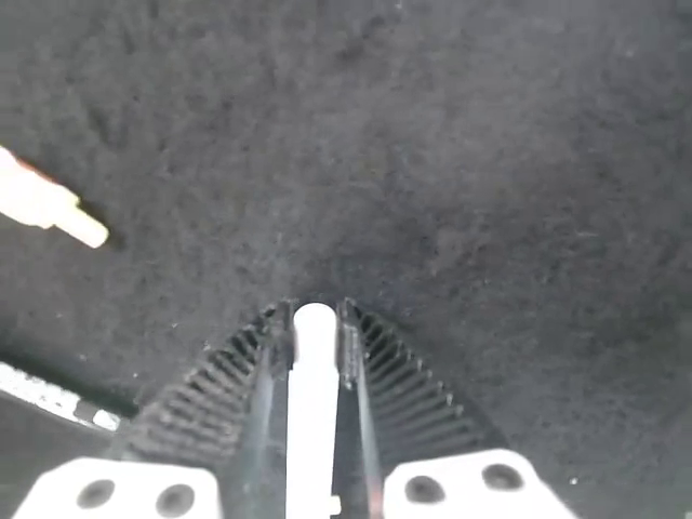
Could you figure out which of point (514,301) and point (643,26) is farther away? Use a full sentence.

Given point (514,301) and point (643,26), the farther one from the lens is point (514,301).

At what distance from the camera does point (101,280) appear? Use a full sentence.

Seen from the camera, point (101,280) lies at a depth of 15.0 centimetres.

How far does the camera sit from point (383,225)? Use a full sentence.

The z-distance from the camera to point (383,225) is 13.6 centimetres.

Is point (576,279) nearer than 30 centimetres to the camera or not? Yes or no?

Yes

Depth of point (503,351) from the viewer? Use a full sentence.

Point (503,351) has a depth from the camera of 14.5 centimetres.

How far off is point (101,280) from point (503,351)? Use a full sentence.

The 3D distance between point (503,351) and point (101,280) comes to 12.3 centimetres.

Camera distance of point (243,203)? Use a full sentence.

Measured from the camera, point (243,203) is 13.8 centimetres away.

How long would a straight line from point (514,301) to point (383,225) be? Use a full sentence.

Measured in 3D, the distance from point (514,301) to point (383,225) is 4.3 centimetres.

